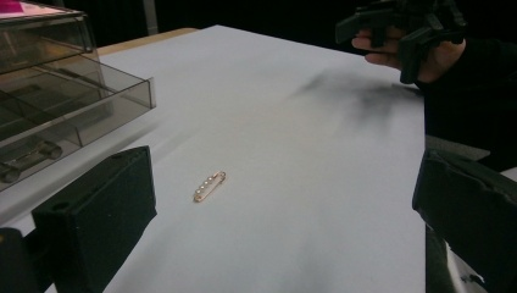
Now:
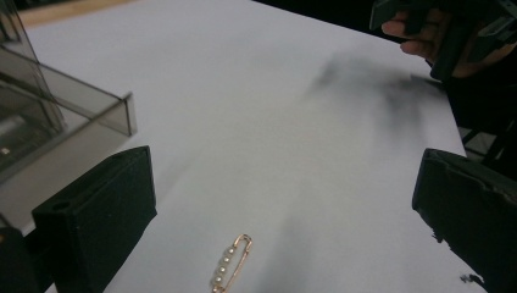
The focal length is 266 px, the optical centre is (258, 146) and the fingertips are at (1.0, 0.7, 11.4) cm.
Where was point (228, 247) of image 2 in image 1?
[208, 176]
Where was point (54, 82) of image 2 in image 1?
[106, 74]
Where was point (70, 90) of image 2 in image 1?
[114, 78]
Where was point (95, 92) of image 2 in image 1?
[129, 77]
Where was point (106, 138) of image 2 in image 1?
[132, 108]
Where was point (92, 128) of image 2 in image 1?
[119, 101]
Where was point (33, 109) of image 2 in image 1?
[91, 95]
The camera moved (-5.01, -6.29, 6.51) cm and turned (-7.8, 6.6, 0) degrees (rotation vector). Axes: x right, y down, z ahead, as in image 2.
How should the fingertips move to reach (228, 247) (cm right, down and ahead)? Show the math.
Match in image 1: (208, 176)
Lens distortion: small
With the camera's turn undone = (208, 176) rotated by (7.8, -6.6, 0) degrees = (176, 140)
Disparity in y = 140 - 247 = -107 px
Pixels from centre = 140 - 146 = -6 px
Depth = (focal length * move down - pixels from centre * move ahead) / disparity = (266 * (-6.29) - (-6) * 6.51) / (-107) = (-1673.14 - (-39.06)) / (-107) = -1634.08 / (-107) = 15.3 cm
Right of the camera = (x - centre x) * depth / focal length = (228 - 258) * 15.3 / 266 = -1.7 cm
Down from the camera = (y - centre y) * depth / focal length = (247 - 146) * 15.3 / 266 = 5.8 cm
From the fingertips = (right, down, depth) - fingertips = (-1.7, 5.8, 15.3) - (1.0, 0.7, 11.4) = (-2.7, 5.1, 3.9) cm
Between the fingers? no
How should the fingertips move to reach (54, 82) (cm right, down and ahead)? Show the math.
Match in image 1: (106, 74)
Lens distortion: small
With the camera's turn undone = (106, 74) rotated by (7.8, -6.6, 0) degrees = (53, 26)
Disparity in y = 26 - 82 = -56 px
Pixels from centre = 26 - 146 = -120 px
Depth = (focal length * move down - pixels from centre * move ahead) / disparity = (266 * (-6.29) - (-120) * 6.51) / (-56) = (-1673.14 - (-781.2)) / (-56) = -891.94 / (-56) = 15.9 cm
Right of the camera ~ -12.4 cm
Down from the camera ~ -3.9 cm
From the fingertips = (right, down, depth) - fingertips = (-12.4, -3.9, 15.9) - (1.0, 0.7, 11.4) = (-13.4, -4.6, 4.5) cm
Between the fingers? no
